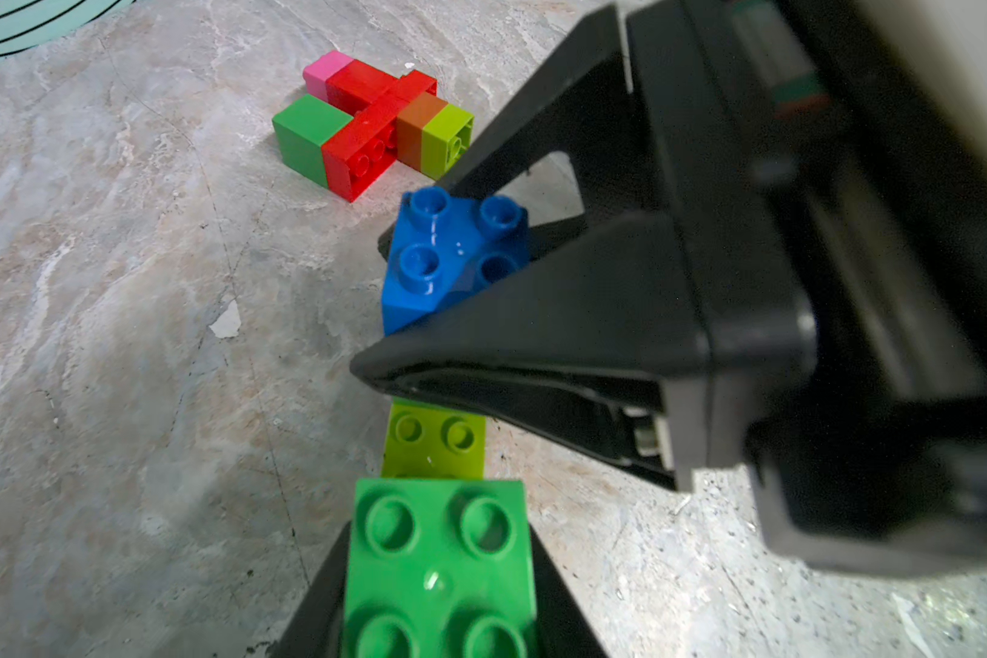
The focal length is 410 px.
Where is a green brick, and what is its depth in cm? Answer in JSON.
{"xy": [438, 566], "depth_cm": 6.8}
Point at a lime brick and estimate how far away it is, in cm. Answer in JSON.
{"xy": [434, 436], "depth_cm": 11.5}
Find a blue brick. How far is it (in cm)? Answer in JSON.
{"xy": [451, 251], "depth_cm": 9.1}
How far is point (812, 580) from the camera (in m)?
0.165
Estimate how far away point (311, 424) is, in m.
0.188
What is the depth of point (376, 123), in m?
0.252
